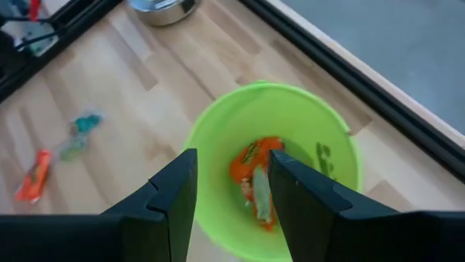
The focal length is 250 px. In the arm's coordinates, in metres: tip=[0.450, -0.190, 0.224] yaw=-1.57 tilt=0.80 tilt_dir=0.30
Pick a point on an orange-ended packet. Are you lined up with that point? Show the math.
Orange-ended packet: pixel (28, 192)
Going straight down, the gripper lands at: (276, 203)
Offset right in the image ≈ -0.367 m
Offset up in the image ≈ 0.017 m
Image right, in the arm's axes = (cos(yaw), sin(yaw)) = (cos(-1.57), sin(-1.57)) = (0.001, -1.000)
Image up, in the arm's axes = (-sin(yaw), cos(yaw)) = (1.000, 0.001)
Move = offset right × image right + offset up × image up = -0.367 × (0.001, -1.000) + 0.017 × (1.000, 0.001) = (0.017, 0.367) m
Target = tip + move = (0.450, -0.190) + (0.017, 0.367) = (0.467, 0.177) m
Length of the move = √(0.017² + 0.367²) = 0.367 m
Lined up (within 0.02 m)? 0.367 ≥ 0.02, so no
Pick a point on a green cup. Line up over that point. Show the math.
Green cup: pixel (268, 109)
Going straight down, the gripper lands at: (276, 203)
Offset right in the image ≈ 0.005 m, ignoring height (the point only appears left of the landing spot because of the viewpoint)
Offset up in the image ≈ 0.087 m
Image right, in the arm's axes = (cos(yaw), sin(yaw)) = (cos(-1.57), sin(-1.57)) = (0.001, -1.000)
Image up, in the arm's axes = (-sin(yaw), cos(yaw)) = (1.000, 0.001)
Move = offset right × image right + offset up × image up = 0.005 × (0.001, -1.000) + 0.087 × (1.000, 0.001) = (0.087, -0.005) m
Target = tip + move = (0.450, -0.190) + (0.087, -0.005) = (0.537, -0.195) m
Length of the move = √(0.087² + (-0.005)²) = 0.087 m
Lined up to begin with (within 0.02 m)? 0.087 ≥ 0.02, so no
